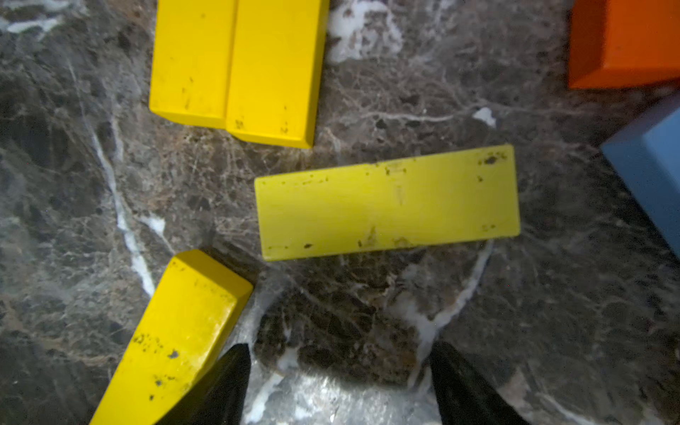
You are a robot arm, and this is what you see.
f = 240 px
Looking down the gripper's axis, the fingertips are behind the yellow-green bar located at column 386, row 202 by 1.4 cm.
To grasp the yellow-green bar located at column 386, row 202, the jaws have to slide right.
In this camera frame, the fingers aim at the yellow-green bar located at column 386, row 202 once they move up.
